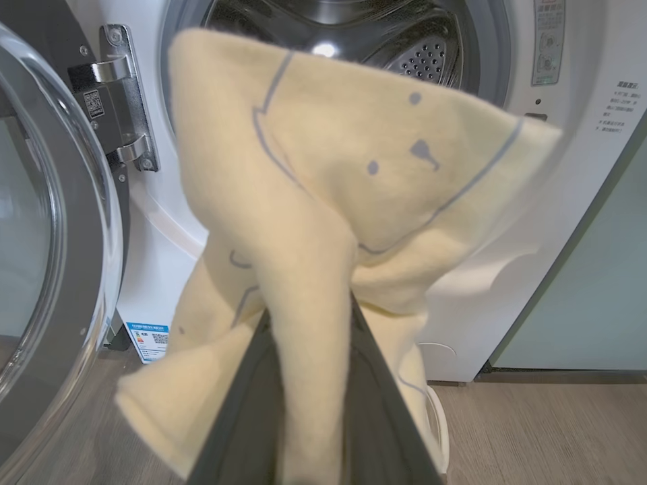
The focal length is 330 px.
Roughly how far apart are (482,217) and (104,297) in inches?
9.46

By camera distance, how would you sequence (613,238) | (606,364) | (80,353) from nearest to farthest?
(80,353)
(613,238)
(606,364)

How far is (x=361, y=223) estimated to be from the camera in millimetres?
91

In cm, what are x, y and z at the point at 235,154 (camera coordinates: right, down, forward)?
(-1.9, -1.9, 7.1)

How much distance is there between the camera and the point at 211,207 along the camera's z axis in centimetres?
7.5

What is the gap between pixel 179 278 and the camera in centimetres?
44.5

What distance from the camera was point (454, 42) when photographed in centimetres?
29.2

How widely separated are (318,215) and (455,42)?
300mm

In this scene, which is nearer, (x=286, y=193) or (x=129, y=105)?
(x=286, y=193)

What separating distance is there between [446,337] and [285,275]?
0.50 meters

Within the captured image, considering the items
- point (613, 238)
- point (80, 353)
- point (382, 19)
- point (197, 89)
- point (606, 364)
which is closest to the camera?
point (197, 89)

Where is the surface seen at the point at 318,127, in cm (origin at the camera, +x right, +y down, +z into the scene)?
(-0.1, -2.8, 8.1)

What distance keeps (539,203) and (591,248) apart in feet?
0.37

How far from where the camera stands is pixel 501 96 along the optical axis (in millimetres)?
307

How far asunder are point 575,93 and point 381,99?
327 mm

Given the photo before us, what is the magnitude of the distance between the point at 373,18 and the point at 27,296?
0.38 meters

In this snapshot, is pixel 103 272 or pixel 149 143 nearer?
pixel 103 272

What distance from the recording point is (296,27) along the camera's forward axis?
0.978 feet

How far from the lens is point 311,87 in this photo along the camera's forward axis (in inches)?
3.05

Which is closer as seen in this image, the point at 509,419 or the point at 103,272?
the point at 103,272

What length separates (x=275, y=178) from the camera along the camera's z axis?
0.07 m

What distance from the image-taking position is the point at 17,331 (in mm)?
250

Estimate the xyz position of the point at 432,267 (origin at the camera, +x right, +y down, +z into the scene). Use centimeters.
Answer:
(3.2, 0.7, 9.8)
